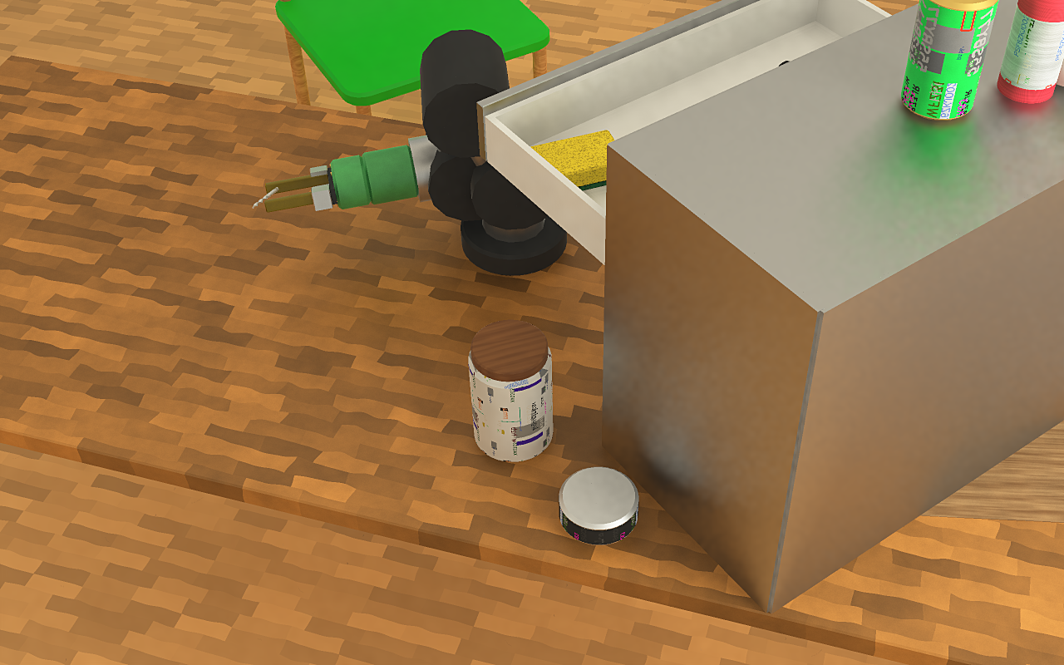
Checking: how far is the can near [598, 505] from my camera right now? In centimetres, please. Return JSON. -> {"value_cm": 142}
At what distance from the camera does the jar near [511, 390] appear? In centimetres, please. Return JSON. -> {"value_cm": 142}
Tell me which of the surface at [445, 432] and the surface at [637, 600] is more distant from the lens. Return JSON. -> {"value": "surface at [637, 600]"}
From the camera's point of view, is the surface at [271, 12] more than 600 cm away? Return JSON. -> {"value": false}
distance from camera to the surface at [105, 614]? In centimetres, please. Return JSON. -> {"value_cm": 225}
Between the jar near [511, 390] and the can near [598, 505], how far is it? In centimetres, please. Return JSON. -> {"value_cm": 15}
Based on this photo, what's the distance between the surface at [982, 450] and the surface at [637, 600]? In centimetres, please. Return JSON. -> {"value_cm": 92}
